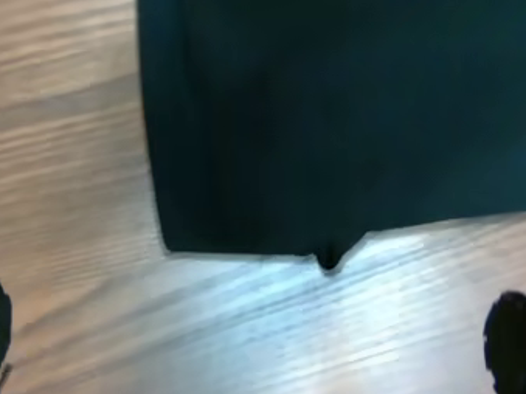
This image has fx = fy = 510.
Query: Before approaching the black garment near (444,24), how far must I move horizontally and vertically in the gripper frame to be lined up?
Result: 2.9 inches right / 1.0 inches up.
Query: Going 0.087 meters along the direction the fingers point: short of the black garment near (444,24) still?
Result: Yes.
